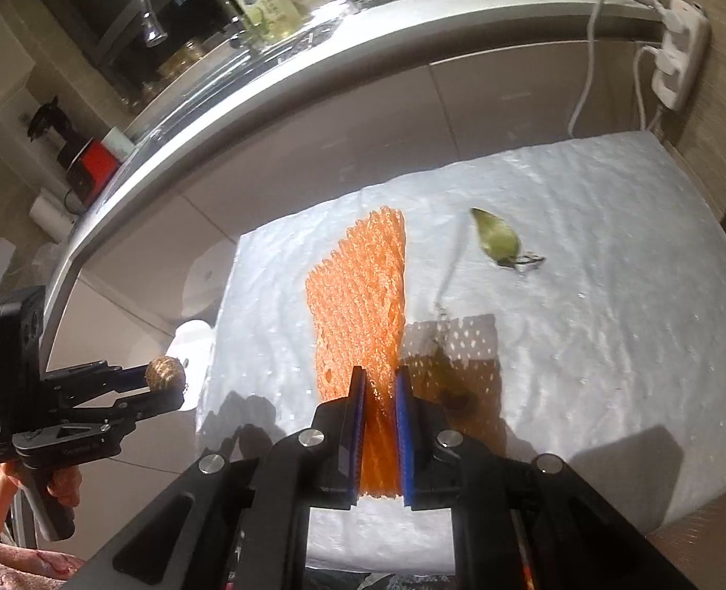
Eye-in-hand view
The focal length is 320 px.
Q: What is the depth value of the point at (x=435, y=478)?
A: 2.7 inches.
Q: is the point at (x=128, y=343) nearer to camera compared to the point at (x=331, y=217)
A: No.
Q: Work out how far the point at (x=366, y=365) is from the camera's viewpoint.
A: 5.0 inches.
Q: What distance separates the point at (x=371, y=339) from the camera?
A: 5.1 inches.
Q: The point at (x=331, y=217) to the point at (x=227, y=120), how far?
A: 8.1 inches.
